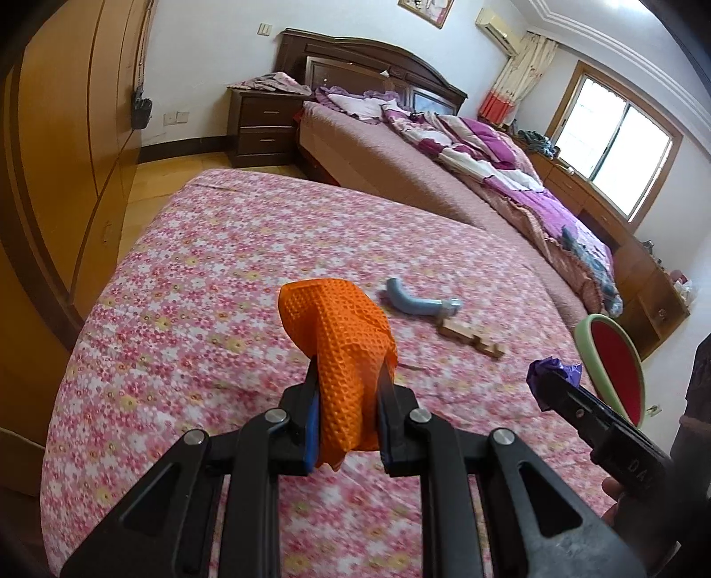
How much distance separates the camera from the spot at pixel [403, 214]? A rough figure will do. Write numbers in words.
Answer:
Thirty-eight centimetres
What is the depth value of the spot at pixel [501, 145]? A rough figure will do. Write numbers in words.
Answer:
One hundred thirty-seven centimetres
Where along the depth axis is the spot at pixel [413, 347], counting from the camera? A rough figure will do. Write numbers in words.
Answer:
Twenty-two centimetres
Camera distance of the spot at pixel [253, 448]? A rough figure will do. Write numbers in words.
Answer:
Six centimetres
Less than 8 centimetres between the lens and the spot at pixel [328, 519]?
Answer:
Nope
